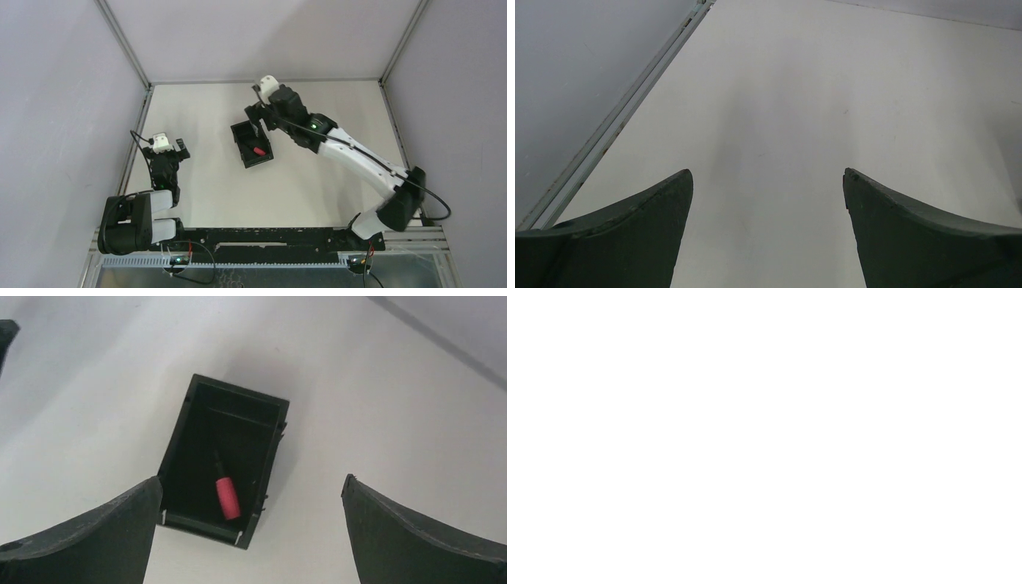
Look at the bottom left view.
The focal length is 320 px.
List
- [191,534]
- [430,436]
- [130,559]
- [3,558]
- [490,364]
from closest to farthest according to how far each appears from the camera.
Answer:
[3,558] < [130,559] < [191,534] < [430,436] < [490,364]

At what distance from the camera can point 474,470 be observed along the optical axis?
1.476 feet

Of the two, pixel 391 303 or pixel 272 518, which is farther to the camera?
pixel 391 303

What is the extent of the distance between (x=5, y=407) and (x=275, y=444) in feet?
1.174

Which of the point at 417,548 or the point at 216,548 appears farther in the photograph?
the point at 216,548

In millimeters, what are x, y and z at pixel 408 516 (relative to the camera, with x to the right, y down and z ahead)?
(48, 24, 97)

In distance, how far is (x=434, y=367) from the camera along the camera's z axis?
48.6 centimetres

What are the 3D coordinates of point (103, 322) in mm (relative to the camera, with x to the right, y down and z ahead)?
(-215, -168, 458)

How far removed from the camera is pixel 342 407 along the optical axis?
0.457m

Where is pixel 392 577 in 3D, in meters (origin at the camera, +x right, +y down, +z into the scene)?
(0.043, 0.042, 0.095)

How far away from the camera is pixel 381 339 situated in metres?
0.490

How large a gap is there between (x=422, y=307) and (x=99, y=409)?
50.6cm

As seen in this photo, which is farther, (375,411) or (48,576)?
(375,411)

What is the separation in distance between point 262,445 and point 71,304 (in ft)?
1.129

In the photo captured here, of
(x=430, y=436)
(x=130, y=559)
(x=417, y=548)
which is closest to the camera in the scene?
(x=417, y=548)

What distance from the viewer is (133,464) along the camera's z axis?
0.411 metres

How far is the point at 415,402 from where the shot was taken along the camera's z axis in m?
0.469

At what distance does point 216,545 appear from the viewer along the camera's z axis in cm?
39.5

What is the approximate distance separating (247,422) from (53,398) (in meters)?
0.262

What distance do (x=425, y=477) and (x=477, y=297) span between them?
26.7 centimetres

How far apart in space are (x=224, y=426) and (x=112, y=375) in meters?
0.173

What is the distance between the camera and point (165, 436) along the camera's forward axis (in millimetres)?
424

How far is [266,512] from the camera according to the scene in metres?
0.410
